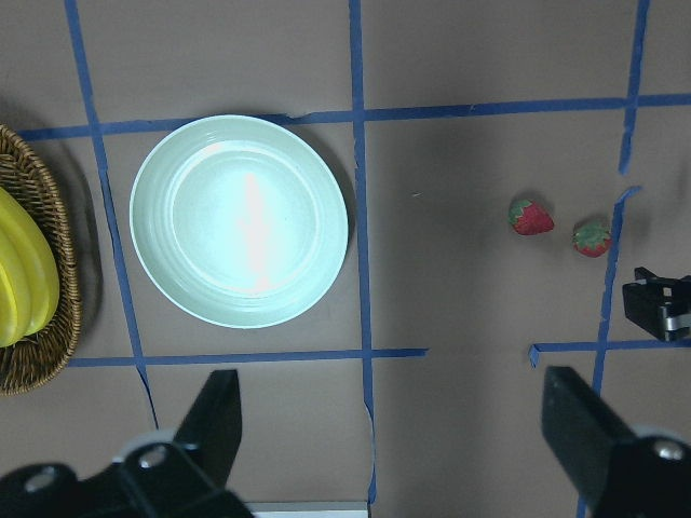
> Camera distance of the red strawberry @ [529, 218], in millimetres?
Close to 443 mm.
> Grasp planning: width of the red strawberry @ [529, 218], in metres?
About 0.035 m across.
